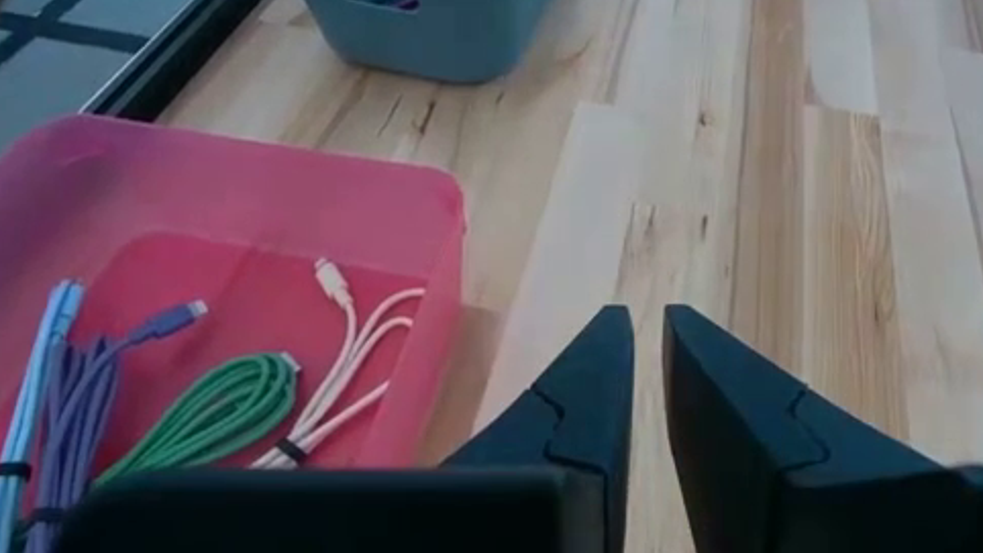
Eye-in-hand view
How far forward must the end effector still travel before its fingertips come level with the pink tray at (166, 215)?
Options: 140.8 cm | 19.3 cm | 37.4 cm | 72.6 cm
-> 19.3 cm
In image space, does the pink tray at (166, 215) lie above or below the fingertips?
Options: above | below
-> above
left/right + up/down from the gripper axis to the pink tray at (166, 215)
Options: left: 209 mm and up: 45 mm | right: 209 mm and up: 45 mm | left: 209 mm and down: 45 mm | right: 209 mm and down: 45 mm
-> left: 209 mm and down: 45 mm
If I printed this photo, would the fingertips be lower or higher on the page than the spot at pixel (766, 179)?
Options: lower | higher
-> lower
